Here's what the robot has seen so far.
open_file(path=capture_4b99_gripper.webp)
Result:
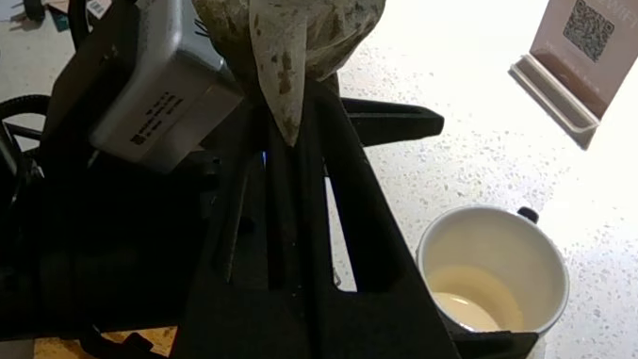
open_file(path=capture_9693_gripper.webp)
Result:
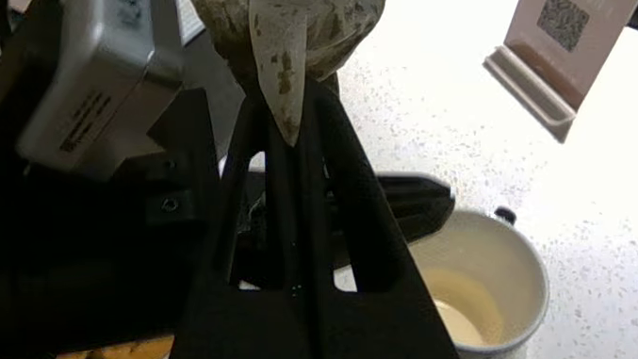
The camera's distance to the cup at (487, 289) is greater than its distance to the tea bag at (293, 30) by thirty-two centimetres.
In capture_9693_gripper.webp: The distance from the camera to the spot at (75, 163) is fifteen centimetres.
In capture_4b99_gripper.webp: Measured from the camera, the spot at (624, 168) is fifty-six centimetres away.
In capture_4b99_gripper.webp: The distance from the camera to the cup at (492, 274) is forty-six centimetres.
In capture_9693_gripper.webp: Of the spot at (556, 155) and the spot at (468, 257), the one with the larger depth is the spot at (556, 155).
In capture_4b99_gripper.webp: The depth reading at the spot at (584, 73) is fifty-seven centimetres.
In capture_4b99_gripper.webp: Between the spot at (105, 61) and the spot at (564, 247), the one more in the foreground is the spot at (105, 61).
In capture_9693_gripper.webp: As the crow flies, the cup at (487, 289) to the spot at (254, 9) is thirty-six centimetres.
